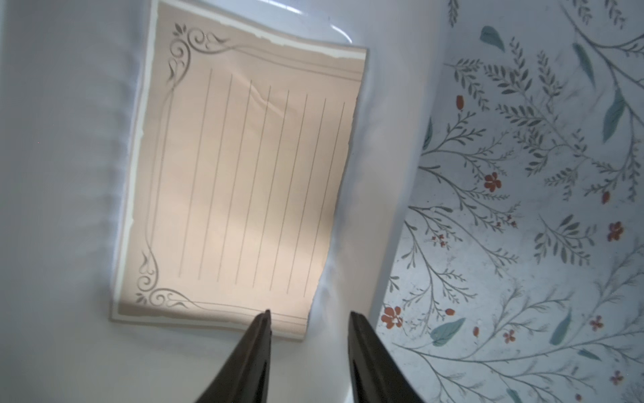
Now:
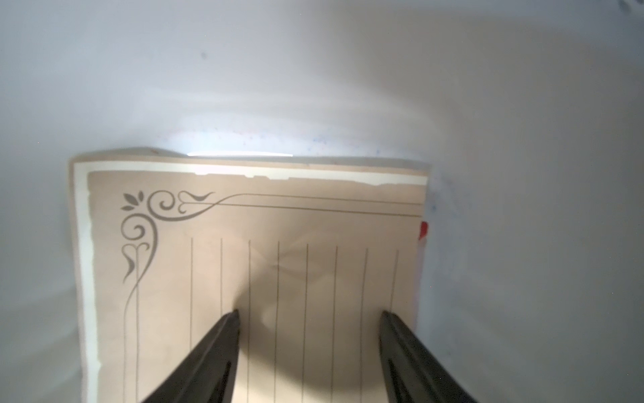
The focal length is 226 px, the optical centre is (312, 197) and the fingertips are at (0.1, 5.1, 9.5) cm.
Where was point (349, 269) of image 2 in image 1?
[312, 111]
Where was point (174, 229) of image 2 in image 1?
[201, 58]
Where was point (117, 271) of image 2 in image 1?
[164, 74]
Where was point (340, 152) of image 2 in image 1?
[316, 34]
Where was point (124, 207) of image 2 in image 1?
[174, 32]
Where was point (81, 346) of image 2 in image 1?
[133, 117]
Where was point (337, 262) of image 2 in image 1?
[306, 105]
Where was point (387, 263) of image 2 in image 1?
[337, 110]
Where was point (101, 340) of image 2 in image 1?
[147, 116]
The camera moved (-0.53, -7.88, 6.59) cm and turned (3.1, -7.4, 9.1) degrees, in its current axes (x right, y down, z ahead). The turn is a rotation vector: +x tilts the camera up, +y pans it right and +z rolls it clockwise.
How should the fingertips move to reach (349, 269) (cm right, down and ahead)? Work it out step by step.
Same point in image 1: (312, 111)
Lens distortion: small, but non-square pixels can throw off triangulation
Depth by eye ≈ 9.1 cm
Right of the camera ≈ 1.5 cm
Down from the camera ≈ 2.7 cm
Offset = (right, down, depth) - fingertips = (1.5, 2.7, 9.1) - (0.1, 5.1, 9.5) = (1.4, -2.4, -0.4) cm
Between the fingers? no
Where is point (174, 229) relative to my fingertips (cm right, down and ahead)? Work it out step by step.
Same point in image 1: (201, 58)
Lens distortion: small, but non-square pixels can throw off triangulation
Depth by eye ≈ 9.3 cm
Right of the camera = (x - centre x) × depth / focal length = (174 - 312) × 9.3 / 226 = -5.7 cm
Down from the camera = (y - centre y) × depth / focal length = (229 - 197) × 9.3 / 226 = 1.3 cm
Offset = (right, down, depth) - fingertips = (-5.7, 1.3, 9.3) - (0.1, 5.1, 9.5) = (-5.8, -3.8, -0.2) cm
Between the fingers? no
